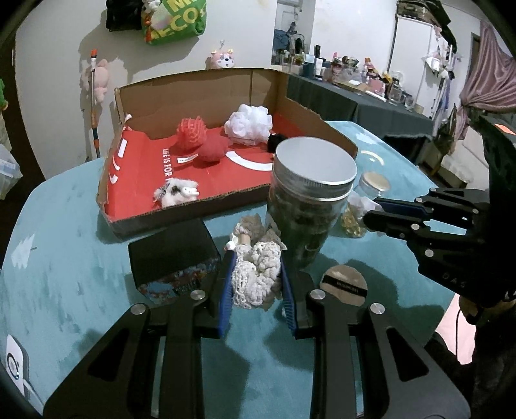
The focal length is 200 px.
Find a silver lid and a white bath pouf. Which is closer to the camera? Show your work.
Silver lid: pixel (314, 161), depth ≈ 11.9 cm
White bath pouf: pixel (248, 121), depth ≈ 34.2 cm
Comparison: 11.9 < 34.2
Closer: silver lid
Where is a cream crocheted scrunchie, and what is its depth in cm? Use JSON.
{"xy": [258, 274], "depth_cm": 10.4}
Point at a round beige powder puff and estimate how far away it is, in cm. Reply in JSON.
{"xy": [343, 285], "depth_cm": 17.6}
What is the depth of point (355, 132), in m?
0.506
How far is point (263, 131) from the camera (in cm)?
35.0
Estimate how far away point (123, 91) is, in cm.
27.3
